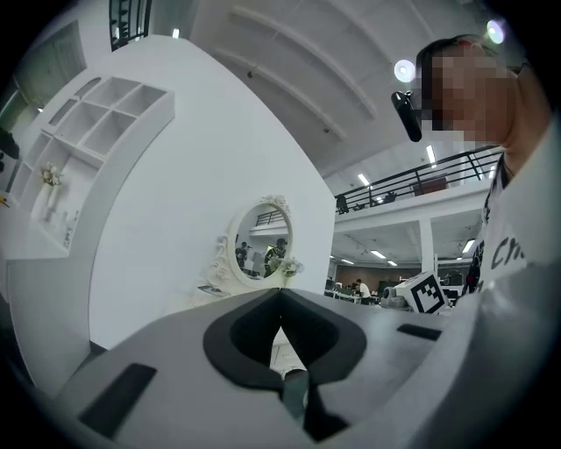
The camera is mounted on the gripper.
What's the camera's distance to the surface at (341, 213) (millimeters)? Roughly 4013 mm.
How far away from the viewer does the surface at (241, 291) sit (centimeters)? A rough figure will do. It's roughly 80 cm from the lens.
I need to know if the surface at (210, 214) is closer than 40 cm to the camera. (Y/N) N
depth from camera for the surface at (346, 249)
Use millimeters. 5101 mm.
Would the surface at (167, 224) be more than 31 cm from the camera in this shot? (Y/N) Y
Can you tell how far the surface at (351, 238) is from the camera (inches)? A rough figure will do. Maybe 166 in.
